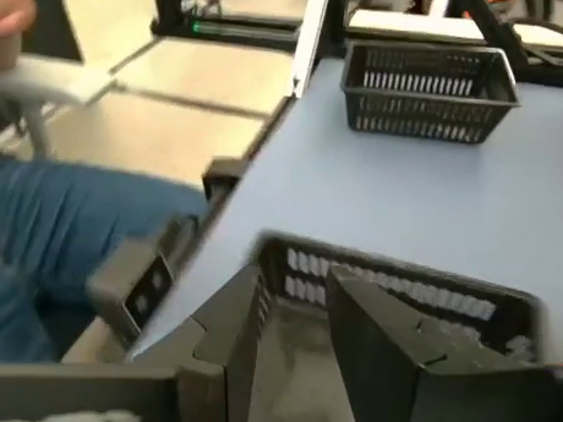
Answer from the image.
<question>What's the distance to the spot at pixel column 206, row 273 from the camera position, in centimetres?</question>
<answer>30.3 cm.</answer>
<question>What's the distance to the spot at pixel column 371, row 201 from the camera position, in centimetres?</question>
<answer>35.7 cm.</answer>
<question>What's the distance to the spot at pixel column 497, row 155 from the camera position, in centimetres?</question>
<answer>39.7 cm.</answer>
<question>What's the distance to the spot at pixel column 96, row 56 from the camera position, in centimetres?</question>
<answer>213.2 cm.</answer>
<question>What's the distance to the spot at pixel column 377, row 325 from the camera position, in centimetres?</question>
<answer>7.2 cm.</answer>
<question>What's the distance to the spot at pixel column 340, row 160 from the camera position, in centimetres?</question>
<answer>40.1 cm.</answer>
